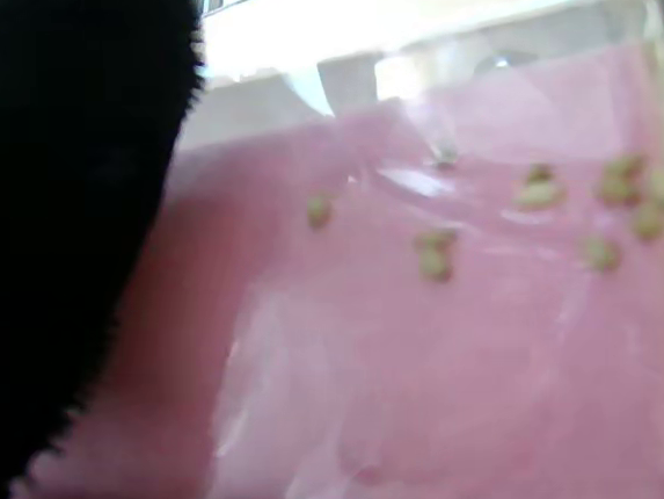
Operator: Can you tell if the surface at (333,11) is more than 140 cm away from the camera? Reply YES or NO.
Robot: NO
Operator: In this photo, does the surface at (327,21) lie less than 200 cm from the point the shot was taken from? Reply YES or NO.
Robot: YES
Operator: At what distance from the camera does the surface at (243,12) appear, in cm? Reply in plain English.
Robot: From the viewpoint of this photo, the surface at (243,12) is 88.8 cm away.
Operator: depth from camera for the surface at (386,7)
Use cm. Reply in plain English.
Robot: By my estimate, the surface at (386,7) is 81.5 cm from the camera.
Operator: What depth does the camera see the surface at (313,4) at, in cm? Reply in plain English.
Robot: Looking through the camera, the surface at (313,4) is about 85.9 cm away.
Operator: If you stretched a string from the surface at (386,7) straight to the surface at (327,21), how long would it be, in cm? Reply in plain English.
Robot: The estimated distance from the surface at (327,21) to the surface at (386,7) is 7.4 cm.
